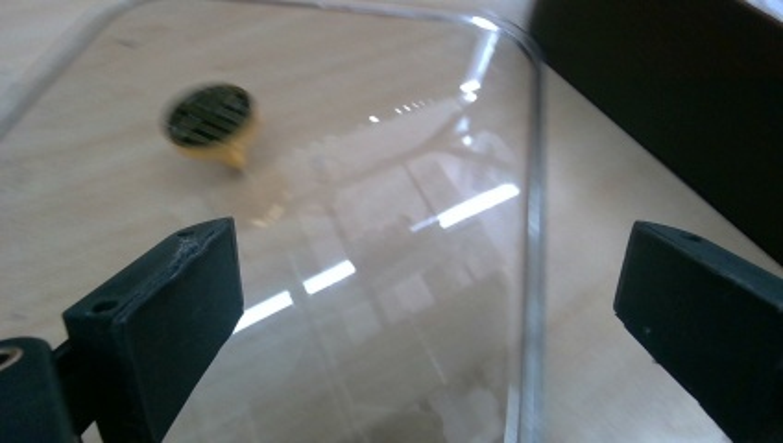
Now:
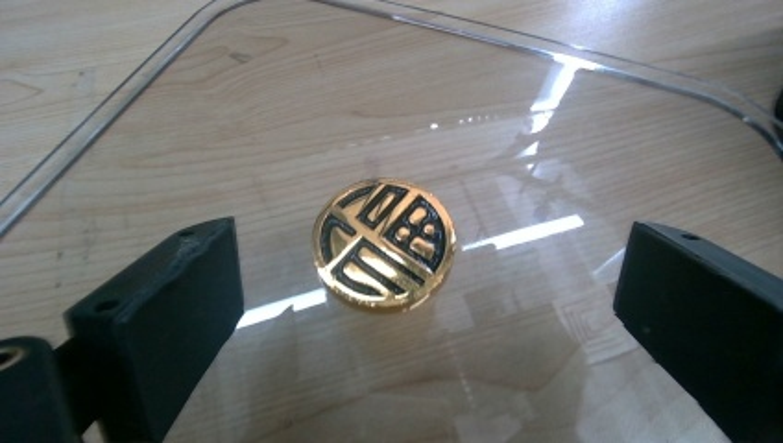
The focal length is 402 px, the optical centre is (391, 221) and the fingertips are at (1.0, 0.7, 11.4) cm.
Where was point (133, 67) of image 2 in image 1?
[34, 61]
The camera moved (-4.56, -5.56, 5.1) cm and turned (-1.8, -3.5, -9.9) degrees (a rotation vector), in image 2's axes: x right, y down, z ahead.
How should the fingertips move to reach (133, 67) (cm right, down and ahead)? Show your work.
Match in image 1: (34, 61)
Lens distortion: small
Without the rotation = (34, 61) rotated by (1.8, 3.5, 9.9) degrees = (103, -1)
Shift in y = -1 - 67 = -68 px
Pixels from centre = -1 - 221 = -222 px
Depth = (focal length · move down - pixels from centre · move ahead) / shift = (402 · (-5.56) - (-222) · 5.1) / (-68) = (-2235.12 - (-1132.2)) / (-68) = -1102.92 / (-68) = 16.2 cm
Right of the camera = (x - centre x) · depth / focal length = (133 - 391) · 16.2 / 402 = -10.4 cm
Down from the camera = (y - centre y) · depth / focal length = (67 - 221) · 16.2 / 402 = -6.2 cm
From the fingertips = (right, down, depth) - fingertips = (-10.4, -6.2, 16.2) - (1.0, 0.7, 11.4) = (-11.4, -6.9, 4.8) cm
Between the fingers? no
